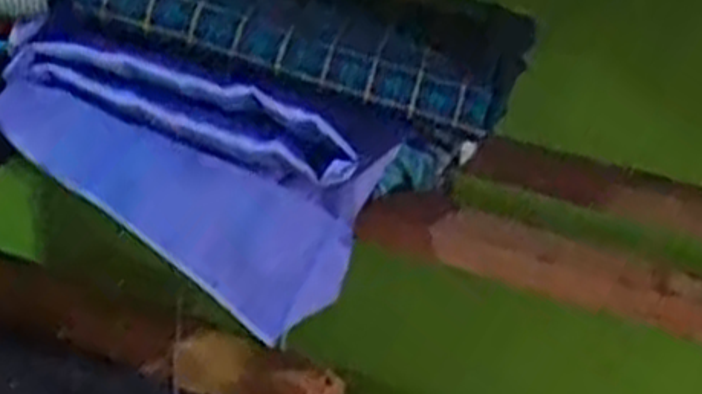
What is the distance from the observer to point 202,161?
0.573 meters

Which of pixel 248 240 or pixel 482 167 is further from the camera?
pixel 482 167

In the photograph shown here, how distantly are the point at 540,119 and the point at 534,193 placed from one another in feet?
0.994

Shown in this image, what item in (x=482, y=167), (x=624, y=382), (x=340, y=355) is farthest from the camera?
(x=340, y=355)

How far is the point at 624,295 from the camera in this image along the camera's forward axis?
1.839ft

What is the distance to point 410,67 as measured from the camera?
584 millimetres

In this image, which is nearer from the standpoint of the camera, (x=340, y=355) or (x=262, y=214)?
(x=262, y=214)

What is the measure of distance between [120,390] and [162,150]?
10.94 inches

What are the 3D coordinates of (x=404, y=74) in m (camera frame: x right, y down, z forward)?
(0.027, -0.061, 0.583)

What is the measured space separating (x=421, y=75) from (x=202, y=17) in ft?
0.364

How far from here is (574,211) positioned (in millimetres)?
750

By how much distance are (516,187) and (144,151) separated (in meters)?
0.283

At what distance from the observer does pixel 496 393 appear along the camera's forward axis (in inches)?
38.99

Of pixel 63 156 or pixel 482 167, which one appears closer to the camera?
pixel 63 156

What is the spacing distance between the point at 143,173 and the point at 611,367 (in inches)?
18.28

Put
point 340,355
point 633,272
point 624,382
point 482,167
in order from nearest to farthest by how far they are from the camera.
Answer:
point 633,272, point 482,167, point 624,382, point 340,355

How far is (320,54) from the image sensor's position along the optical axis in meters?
0.578

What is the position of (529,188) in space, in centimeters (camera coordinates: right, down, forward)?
(11.6, -0.5, 76.0)

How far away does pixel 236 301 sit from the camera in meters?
0.568

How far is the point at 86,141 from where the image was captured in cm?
57.4

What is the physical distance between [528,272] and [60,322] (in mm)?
439

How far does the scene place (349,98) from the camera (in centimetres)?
57.6

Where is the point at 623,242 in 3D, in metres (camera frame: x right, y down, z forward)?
(0.175, 0.029, 0.748)
